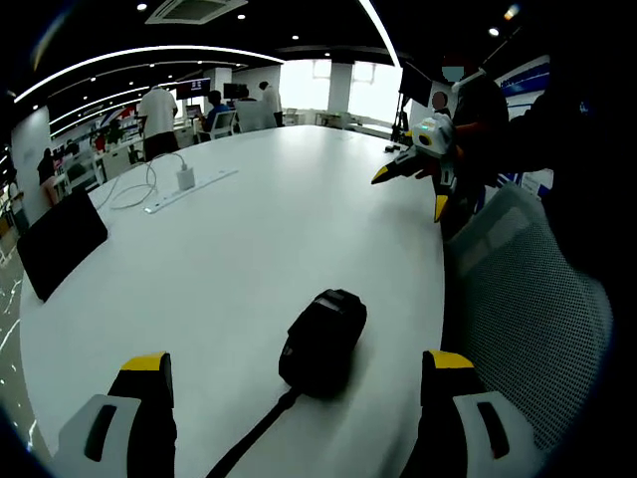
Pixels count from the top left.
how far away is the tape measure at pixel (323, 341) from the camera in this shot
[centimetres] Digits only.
12.7

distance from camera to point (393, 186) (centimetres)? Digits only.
58.7

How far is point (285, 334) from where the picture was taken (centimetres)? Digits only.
21.2

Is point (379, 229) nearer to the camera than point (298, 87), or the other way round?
point (379, 229)

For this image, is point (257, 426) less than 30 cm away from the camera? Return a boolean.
True

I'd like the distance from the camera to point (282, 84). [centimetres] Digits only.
456.3

